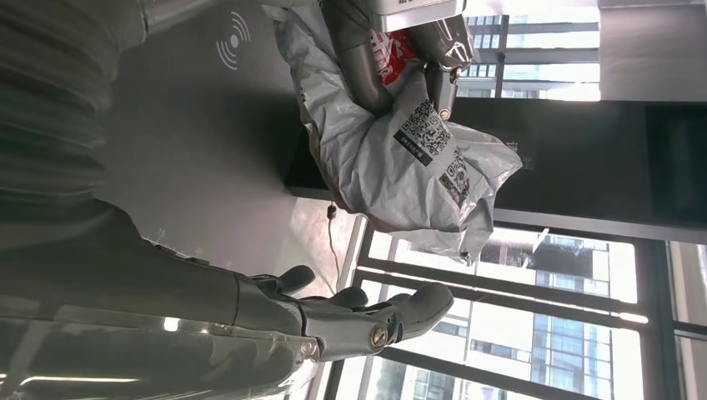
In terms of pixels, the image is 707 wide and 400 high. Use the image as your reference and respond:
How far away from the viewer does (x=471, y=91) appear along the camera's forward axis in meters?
3.04

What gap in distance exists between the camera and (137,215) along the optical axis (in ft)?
0.84

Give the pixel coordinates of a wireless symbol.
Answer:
(233,40)
